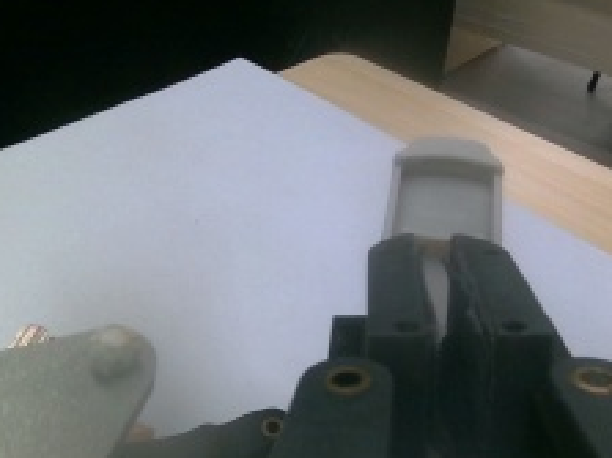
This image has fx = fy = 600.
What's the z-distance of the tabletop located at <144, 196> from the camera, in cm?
35.3 centimeters
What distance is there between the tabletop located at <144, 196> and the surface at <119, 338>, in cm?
29.4 centimeters
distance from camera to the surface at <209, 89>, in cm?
44.9 centimeters
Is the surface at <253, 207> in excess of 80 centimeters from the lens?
No
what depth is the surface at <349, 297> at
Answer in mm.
277 millimeters
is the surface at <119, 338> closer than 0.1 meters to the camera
Yes
